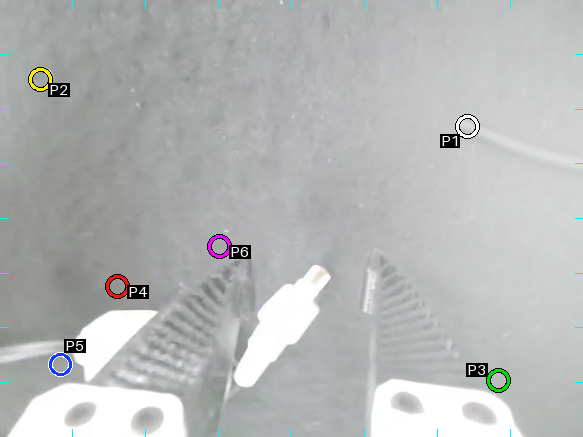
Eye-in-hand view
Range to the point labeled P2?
148 mm

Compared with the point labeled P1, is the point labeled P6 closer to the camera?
No

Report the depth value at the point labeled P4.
159 mm

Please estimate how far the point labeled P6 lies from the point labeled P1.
91 mm

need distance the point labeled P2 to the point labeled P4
80 mm

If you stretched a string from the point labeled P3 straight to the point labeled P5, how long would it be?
167 mm

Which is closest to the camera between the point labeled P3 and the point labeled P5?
The point labeled P3

